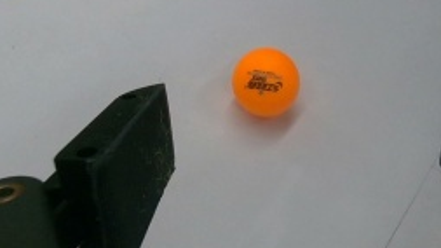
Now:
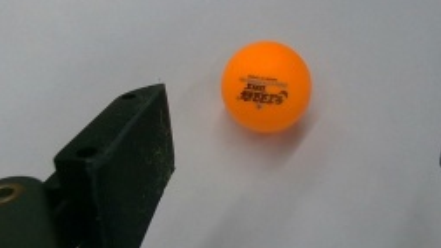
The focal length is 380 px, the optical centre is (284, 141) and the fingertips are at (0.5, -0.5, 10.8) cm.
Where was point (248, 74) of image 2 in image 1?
[253, 69]
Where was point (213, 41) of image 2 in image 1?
[223, 50]
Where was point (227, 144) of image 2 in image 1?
[234, 126]
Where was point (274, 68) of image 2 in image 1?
[272, 66]
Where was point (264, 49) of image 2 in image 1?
[265, 52]
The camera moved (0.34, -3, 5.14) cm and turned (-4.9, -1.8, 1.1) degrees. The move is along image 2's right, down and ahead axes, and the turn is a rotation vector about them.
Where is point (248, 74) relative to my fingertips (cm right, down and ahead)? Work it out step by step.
Same point in image 1: (253, 69)
Lens distortion: small
Corrected for the turn = (253, 69) rotated by (4.9, 1.8, -1.1) degrees = (263, 35)
Shift in y = 35 - 74 = -39 px
Pixels from centre = 35 - 141 = -106 px
Depth = (focal length · move down - pixels from centre · move ahead) / shift = (380 · (-3) - (-106) · 5.14) / (-39) = (-1140 - (-544.84)) / (-39) = -595.16 / (-39) = 15.3 cm
Right of the camera = (x - centre x) · depth / focal length = (248 - 284) · 15.3 / 380 = -1.4 cm
Down from the camera = (y - centre y) · depth / focal length = (74 - 141) · 15.3 / 380 = -2.7 cm
Offset = (right, down, depth) - fingertips = (-1.4, -2.7, 15.3) - (0.5, -0.5, 10.8) = (-1.9, -2.2, 4.5) cm
Between the fingers? no
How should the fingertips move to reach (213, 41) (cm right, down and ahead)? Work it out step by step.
Same point in image 1: (223, 50)
Lens distortion: small
Corrected for the turn = (223, 50) rotated by (4.9, 1.8, -1.1) degrees = (232, 16)
Shift in y = 16 - 41 = -25 px
Pixels from centre = 16 - 141 = -125 px
Depth = (focal length · move down - pixels from centre · move ahead) / shift = (380 · (-3) - (-125) · 5.14) / (-25) = (-1140 - (-642.5)) / (-25) = -497.5 / (-25) = 19.9 cm
Right of the camera = (x - centre x) · depth / focal length = (213 - 284) · 19.9 / 380 = -3.7 cm
Down from the camera = (y - centre y) · depth / focal length = (41 - 141) · 19.9 / 380 = -5.2 cm
Offset = (right, down, depth) - fingertips = (-3.7, -5.2, 19.9) - (0.5, -0.5, 10.8) = (-4.2, -4.7, 9.1) cm
Between the fingers? no
